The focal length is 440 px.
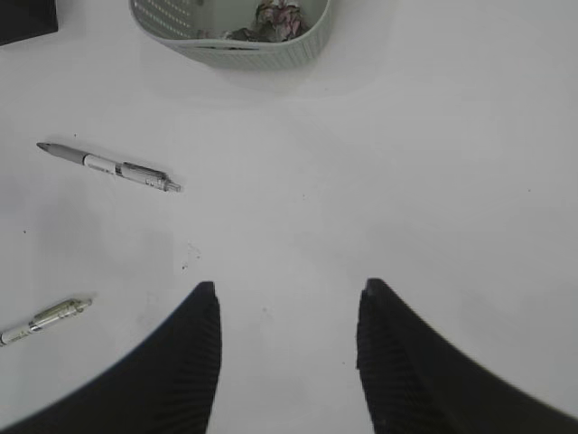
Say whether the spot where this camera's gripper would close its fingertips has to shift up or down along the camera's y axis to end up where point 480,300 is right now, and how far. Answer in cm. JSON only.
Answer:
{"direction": "down", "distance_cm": 5.6}

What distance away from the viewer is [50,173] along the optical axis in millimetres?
438

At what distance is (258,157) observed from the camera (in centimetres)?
40.1

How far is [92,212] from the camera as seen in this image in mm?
428

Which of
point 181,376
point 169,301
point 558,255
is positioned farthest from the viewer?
point 169,301

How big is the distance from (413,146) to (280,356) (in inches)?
8.50

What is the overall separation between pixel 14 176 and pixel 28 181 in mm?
16

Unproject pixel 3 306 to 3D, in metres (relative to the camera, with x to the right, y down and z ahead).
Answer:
(-0.284, 0.105, 0.442)

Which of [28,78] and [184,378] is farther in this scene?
[28,78]

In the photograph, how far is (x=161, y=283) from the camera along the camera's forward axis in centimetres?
41.3

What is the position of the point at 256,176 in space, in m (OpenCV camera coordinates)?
(-0.032, -0.021, 0.401)

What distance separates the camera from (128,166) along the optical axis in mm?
413

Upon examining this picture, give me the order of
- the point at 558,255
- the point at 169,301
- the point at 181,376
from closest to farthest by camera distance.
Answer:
the point at 181,376 < the point at 558,255 < the point at 169,301

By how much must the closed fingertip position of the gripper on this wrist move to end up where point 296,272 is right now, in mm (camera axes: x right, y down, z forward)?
(6, 38, 270)

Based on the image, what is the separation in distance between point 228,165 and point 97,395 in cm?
34.3

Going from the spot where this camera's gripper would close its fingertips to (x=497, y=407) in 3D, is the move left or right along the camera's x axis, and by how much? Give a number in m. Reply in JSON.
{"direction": "right", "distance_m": 0.031}

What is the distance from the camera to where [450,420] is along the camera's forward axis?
0.201 ft

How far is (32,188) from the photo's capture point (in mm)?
441

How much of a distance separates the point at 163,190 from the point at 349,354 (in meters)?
0.220

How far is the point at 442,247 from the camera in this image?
0.371 meters

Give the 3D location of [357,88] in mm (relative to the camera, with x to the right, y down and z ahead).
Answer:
(58, -98, 388)

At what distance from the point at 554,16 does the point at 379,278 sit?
25.6cm

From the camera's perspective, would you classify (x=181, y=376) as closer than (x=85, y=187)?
Yes

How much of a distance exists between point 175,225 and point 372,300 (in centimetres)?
33.4

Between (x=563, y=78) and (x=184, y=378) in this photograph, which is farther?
(x=563, y=78)

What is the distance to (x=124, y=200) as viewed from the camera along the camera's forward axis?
42.3 cm

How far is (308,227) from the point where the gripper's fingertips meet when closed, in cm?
27.0
